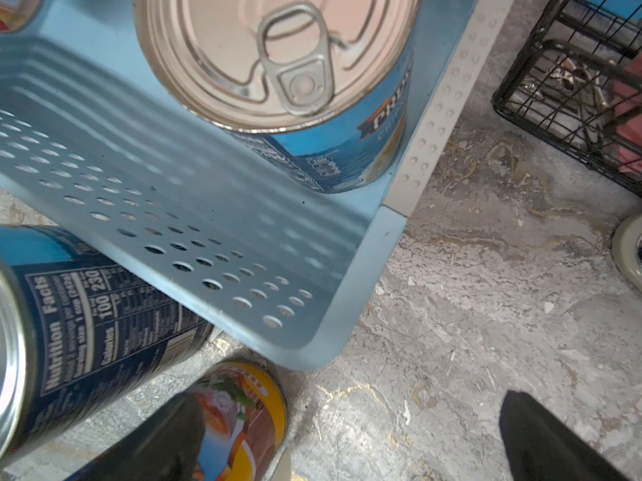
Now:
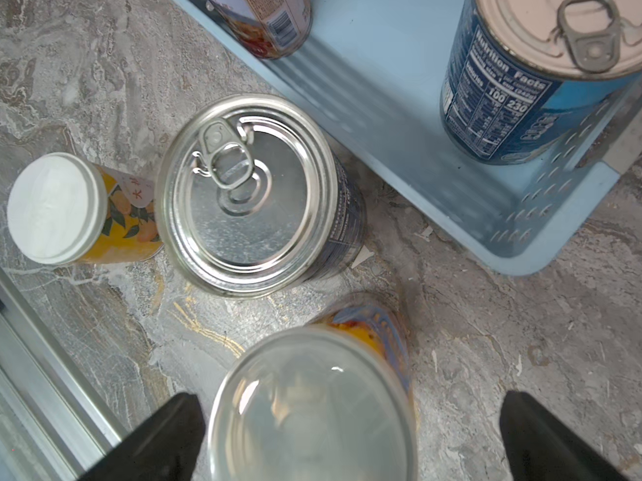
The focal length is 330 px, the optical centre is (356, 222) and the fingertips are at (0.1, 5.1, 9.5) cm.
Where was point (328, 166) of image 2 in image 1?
[16, 304]
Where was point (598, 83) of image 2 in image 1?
[319, 126]
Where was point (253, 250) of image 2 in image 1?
out of view
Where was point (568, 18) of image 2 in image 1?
[269, 45]
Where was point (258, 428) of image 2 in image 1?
out of view
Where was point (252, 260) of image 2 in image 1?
out of view
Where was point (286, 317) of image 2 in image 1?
[148, 413]
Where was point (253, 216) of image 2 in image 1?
out of view
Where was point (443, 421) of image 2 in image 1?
out of view
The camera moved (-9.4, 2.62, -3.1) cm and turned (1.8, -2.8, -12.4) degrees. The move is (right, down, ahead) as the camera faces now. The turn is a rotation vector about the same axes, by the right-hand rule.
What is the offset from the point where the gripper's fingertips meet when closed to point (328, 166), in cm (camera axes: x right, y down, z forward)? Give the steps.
Match in image 1: (16, 304)
Lens distortion: small
Without the rotation = (16, 304) rotated by (-1.8, 2.8, 12.4) degrees = (36, 241)
Disparity in x = 36 - 328 = -292 px
Pixels from centre = 36 - 356 = -320 px
Depth = (focal length · move right - pixels from centre · move ahead) / disparity = (330 · (-9.4) - (-320) · (-3.1)) / (-292) = (-3102 - 992) / (-292) = -4094 / (-292) = 14.0 cm
Right of the camera ≈ -1.2 cm
Down from the camera ≈ -2.2 cm
Offset = (right, down, depth) - fingertips = (-1.2, -2.2, 14.0) - (0.1, 5.1, 9.5) = (-1.3, -7.3, 4.5) cm
Would the fingertips close on that exact spot? no
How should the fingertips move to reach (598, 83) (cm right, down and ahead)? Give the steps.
Match in image 1: (319, 126)
Lens distortion: small
Without the rotation = (319, 126) rotated by (-1.8, 2.8, 12.4) degrees = (355, 133)
Disparity in x = 355 - 598 = -243 px
Pixels from centre = 355 - 356 = -1 px
Depth = (focal length · move right - pixels from centre · move ahead) / disparity = (330 · (-9.4) - (-1) · (-3.1)) / (-243) = (-3102 - 3.1) / (-243) = -3105.1 / (-243) = 12.8 cm
Right of the camera ≈ 9.4 cm
Down from the camera ≈ -5.1 cm
Offset = (right, down, depth) - fingertips = (9.4, -5.1, 12.8) - (0.1, 5.1, 9.5) = (9.3, -10.2, 3.3) cm
Would the fingertips close on that exact spot? no
